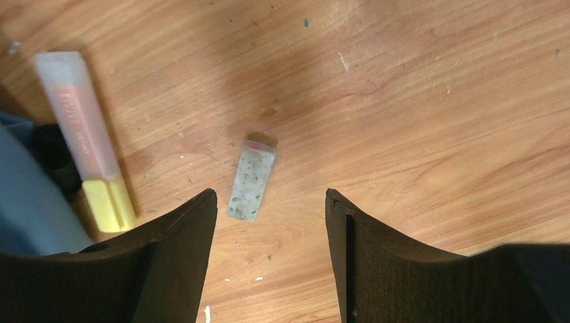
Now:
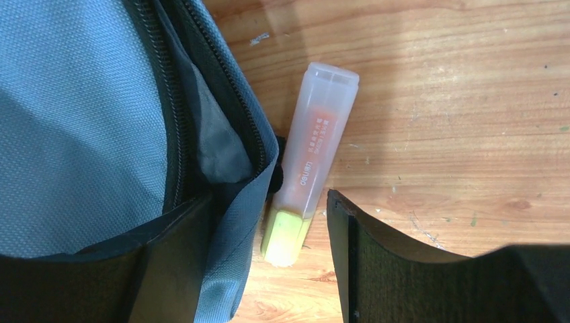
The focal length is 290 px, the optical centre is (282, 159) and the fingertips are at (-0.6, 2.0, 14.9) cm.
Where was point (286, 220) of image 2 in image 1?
[93, 188]
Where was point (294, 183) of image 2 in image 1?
[80, 153]
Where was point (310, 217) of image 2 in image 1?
[117, 179]
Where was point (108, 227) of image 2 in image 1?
out of view
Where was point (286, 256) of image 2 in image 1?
[112, 221]
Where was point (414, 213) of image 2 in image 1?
[207, 148]
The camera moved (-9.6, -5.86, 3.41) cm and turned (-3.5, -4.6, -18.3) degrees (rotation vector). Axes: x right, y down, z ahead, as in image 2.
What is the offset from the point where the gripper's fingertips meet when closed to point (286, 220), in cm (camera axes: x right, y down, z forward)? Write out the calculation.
Match in image 1: (93, 188)
Lens distortion: small
Corrected for the turn = (93, 188) rotated by (3.5, 4.6, 18.3) degrees = (127, 115)
Parallax in x = 127 - 286 = -159 px
Pixels from centre = 127 - 282 = -155 px
Depth = (focal length * move right - pixels from centre * move ahead) / parallax = (290 * (-9.6) - (-155) * 3.41) / (-159) = (-2784 - (-528.55)) / (-159) = -2255.45 / (-159) = 14.2 cm
Right of the camera = (x - centre x) * depth / focal length = (286 - 282) * 14.2 / 290 = 0.2 cm
Down from the camera = (y - centre y) * depth / focal length = (220 - 159) * 14.2 / 290 = 3.0 cm
Offset = (right, down, depth) - fingertips = (0.2, 3.0, 14.2) - (-0.6, 2.0, 14.9) = (0.8, 1.0, -0.7) cm
Between the fingers? yes
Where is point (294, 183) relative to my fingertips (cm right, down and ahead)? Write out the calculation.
Match in image 1: (80, 153)
Lens distortion: small
Corrected for the turn = (80, 153) rotated by (3.5, 4.6, 18.3) degrees = (125, 79)
Parallax in x = 125 - 294 = -169 px
Pixels from centre = 125 - 282 = -157 px
Depth = (focal length * move right - pixels from centre * move ahead) / parallax = (290 * (-9.6) - (-157) * 3.41) / (-169) = (-2784 - (-535.37)) / (-169) = -2248.63 / (-169) = 13.3 cm
Right of the camera = (x - centre x) * depth / focal length = (294 - 282) * 13.3 / 290 = 0.6 cm
Down from the camera = (y - centre y) * depth / focal length = (183 - 159) * 13.3 / 290 = 1.1 cm
Offset = (right, down, depth) - fingertips = (0.6, 1.1, 13.3) - (-0.6, 2.0, 14.9) = (1.2, -0.9, -1.6) cm
Between the fingers? maybe
